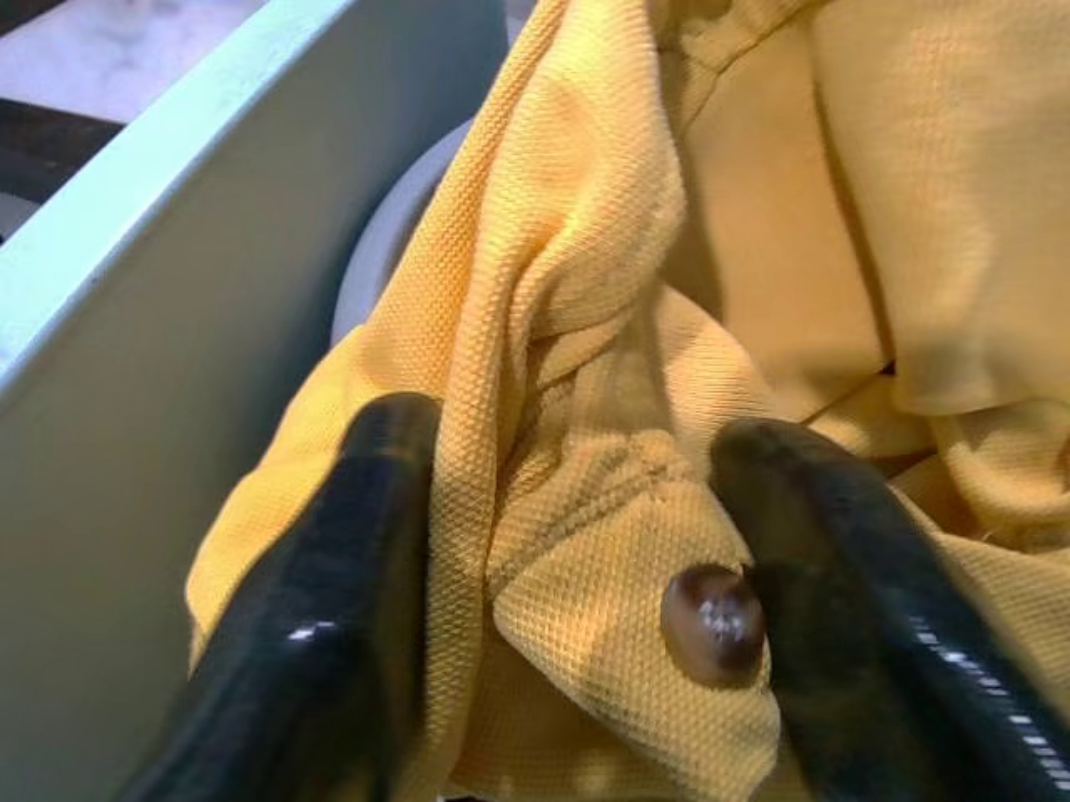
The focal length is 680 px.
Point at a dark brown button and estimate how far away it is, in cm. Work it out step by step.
Location: (716, 622)
Edge pixels: (713, 565), (713, 687)
Apparent size = 687 - 565 = 122 px
Physical size ~ 1.2 cm
Depth = focal length * physical size / apparent size = 680 * 1.2 / 122 = 6.7 cm
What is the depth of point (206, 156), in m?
0.179
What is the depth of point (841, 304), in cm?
11.3
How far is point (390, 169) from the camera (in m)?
0.274
